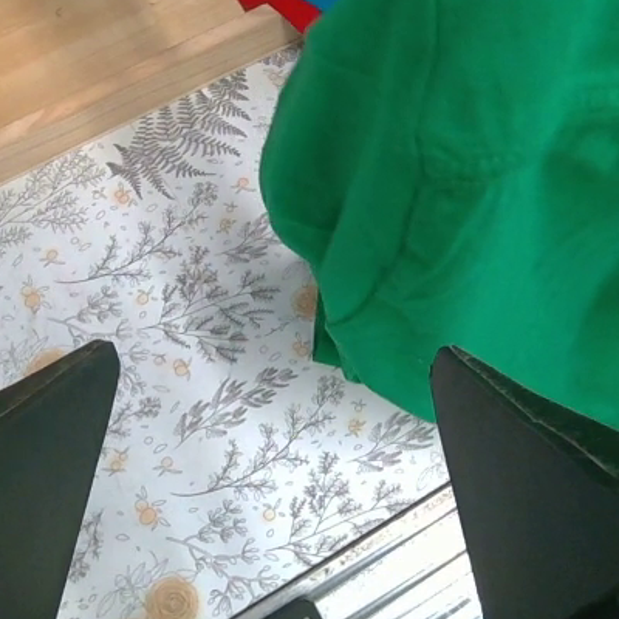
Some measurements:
In the gripper's forward direction, the gap from the tips to the green fabric near (517,164) measures 0.03 m.
